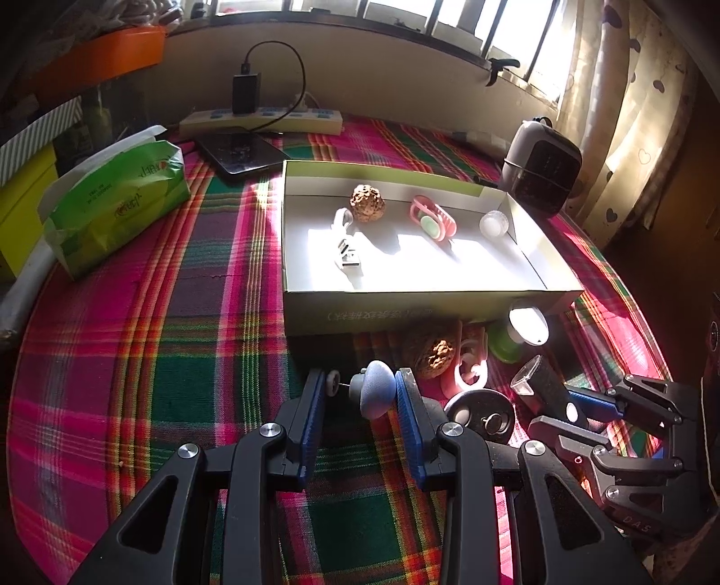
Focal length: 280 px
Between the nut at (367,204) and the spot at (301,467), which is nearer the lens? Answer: spot at (301,467)
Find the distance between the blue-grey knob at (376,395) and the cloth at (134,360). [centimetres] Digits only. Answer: 13.4
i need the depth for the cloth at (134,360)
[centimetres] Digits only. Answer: 11.6
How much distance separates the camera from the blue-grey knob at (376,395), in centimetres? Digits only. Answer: 10.8
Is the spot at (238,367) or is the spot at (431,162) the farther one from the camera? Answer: spot at (431,162)
